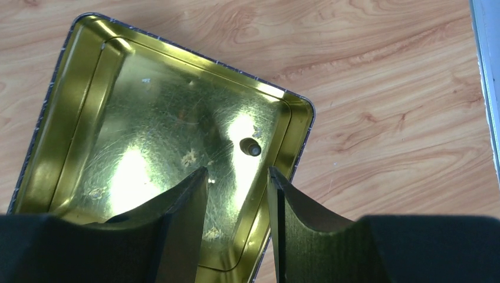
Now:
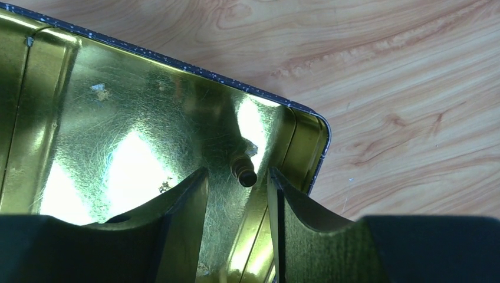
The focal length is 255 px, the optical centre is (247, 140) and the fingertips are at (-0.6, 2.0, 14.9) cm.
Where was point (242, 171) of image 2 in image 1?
[249, 145]
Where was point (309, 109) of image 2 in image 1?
[300, 95]
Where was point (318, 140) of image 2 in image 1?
[306, 120]
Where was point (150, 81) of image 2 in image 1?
[184, 77]
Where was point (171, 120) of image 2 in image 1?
[197, 107]
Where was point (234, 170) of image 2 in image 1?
[242, 148]
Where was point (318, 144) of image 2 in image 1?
[306, 124]
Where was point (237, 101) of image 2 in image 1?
[247, 95]
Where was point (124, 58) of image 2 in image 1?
[167, 60]
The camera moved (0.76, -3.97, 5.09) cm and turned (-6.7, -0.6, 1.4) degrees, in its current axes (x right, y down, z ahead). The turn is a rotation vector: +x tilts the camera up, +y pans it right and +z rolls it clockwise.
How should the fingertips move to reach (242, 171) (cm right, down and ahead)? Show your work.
Same point in image 1: (249, 145)
Lens distortion: small
Corrected for the turn = (249, 145) rotated by (6.7, 0.6, -1.4) degrees = (251, 115)
Shift in y = 115 − 171 = -56 px
Pixels from centre = 115 − 140 = -25 px
Depth = (focal length × move down − pixels from centre × move ahead) ÷ shift = (255 × (-3.97) − (-25) × 5.09) ÷ (-56) = (-1012.35 − (-127.25)) ÷ (-56) = -885.1 ÷ (-56) = 15.8 cm
Right of the camera = (x − centre x) × depth ÷ focal length = (242 − 247) × 15.8 ÷ 255 = -0.3 cm
Down from the camera = (y − centre y) × depth ÷ focal length = (171 − 140) × 15.8 ÷ 255 = 1.9 cm
Offset = (right, down, depth) − fingertips = (-0.3, 1.9, 15.8) − (-0.6, 2.0, 14.9) = (0.3, -0.1, 0.9) cm
Would the fingertips close on that exact spot? maybe
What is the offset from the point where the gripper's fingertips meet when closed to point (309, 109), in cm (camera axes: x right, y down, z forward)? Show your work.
Same point in image 1: (300, 95)
Lens distortion: small
Corrected for the turn = (300, 95) rotated by (6.7, 0.6, -1.4) degrees = (303, 62)
Shift in y = 62 − 109 = -47 px
Pixels from centre = 62 − 140 = -78 px
Depth = (focal length × move down − pixels from centre × move ahead) ÷ shift = (255 × (-3.97) − (-78) × 5.09) ÷ (-47) = (-1012.35 − (-397.02)) ÷ (-47) = -615.33 ÷ (-47) = 13.1 cm
Right of the camera = (x − centre x) × depth ÷ focal length = (309 − 247) × 13.1 ÷ 255 = 3.2 cm
Down from the camera = (y − centre y) × depth ÷ focal length = (109 − 140) × 13.1 ÷ 255 = -1.6 cm
Offset = (right, down, depth) − fingertips = (3.2, -1.6, 13.1) − (-0.6, 2.0, 14.9) = (3.8, -3.6, -1.8) cm
Would the fingertips close on that exact spot? no
